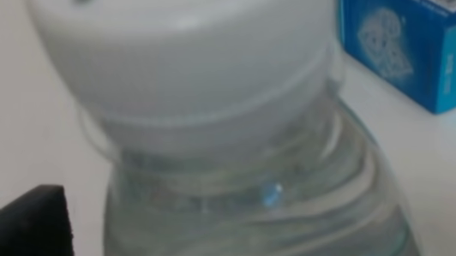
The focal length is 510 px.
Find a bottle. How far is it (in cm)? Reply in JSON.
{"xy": [309, 218], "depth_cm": 22.6}
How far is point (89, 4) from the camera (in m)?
0.368
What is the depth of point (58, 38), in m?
0.363
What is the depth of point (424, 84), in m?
0.254
